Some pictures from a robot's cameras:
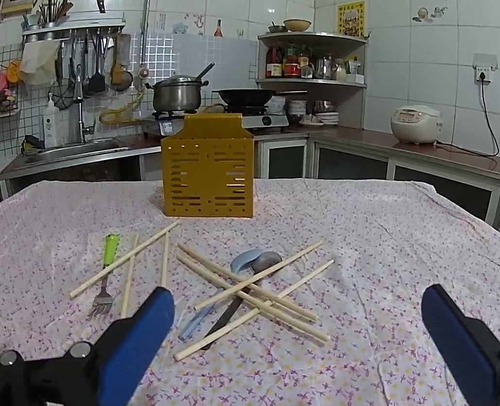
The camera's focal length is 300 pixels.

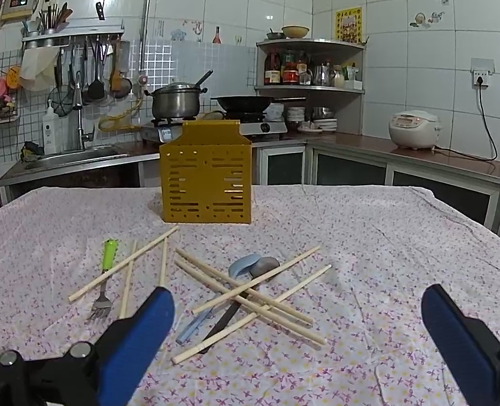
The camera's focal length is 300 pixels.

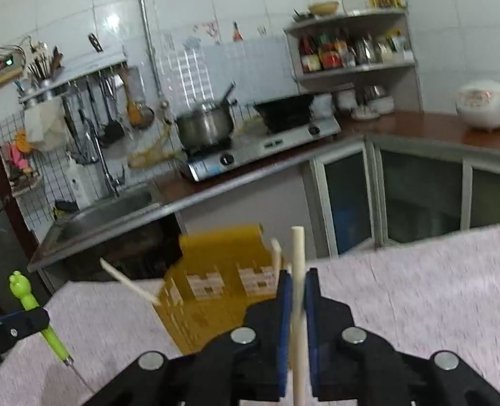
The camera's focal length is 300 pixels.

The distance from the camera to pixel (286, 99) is 1281 mm.
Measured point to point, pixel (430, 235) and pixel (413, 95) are 886 mm apart.
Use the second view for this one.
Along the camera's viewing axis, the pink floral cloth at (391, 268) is 338 mm out.
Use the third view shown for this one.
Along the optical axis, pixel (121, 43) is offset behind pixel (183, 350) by 929 mm.
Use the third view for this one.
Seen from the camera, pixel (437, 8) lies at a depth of 1103 mm.
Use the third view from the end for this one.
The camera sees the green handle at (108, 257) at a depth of 355 mm.
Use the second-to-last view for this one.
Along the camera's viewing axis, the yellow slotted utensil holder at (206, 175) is 474 mm out.
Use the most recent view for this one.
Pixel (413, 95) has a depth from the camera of 1511 mm.
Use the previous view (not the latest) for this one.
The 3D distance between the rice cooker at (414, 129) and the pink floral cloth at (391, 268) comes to 1190 mm.
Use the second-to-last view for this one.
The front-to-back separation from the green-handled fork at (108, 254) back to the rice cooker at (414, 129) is 884 mm.
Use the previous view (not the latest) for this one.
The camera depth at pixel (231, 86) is 1892 mm.
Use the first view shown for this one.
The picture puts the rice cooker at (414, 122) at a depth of 1247 mm.
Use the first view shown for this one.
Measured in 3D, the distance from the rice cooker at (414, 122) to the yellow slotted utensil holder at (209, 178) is 1200 mm.
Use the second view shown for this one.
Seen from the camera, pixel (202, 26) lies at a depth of 1637 mm.
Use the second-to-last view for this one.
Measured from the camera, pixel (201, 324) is 264 mm away.
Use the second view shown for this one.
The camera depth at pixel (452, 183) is 952 mm.
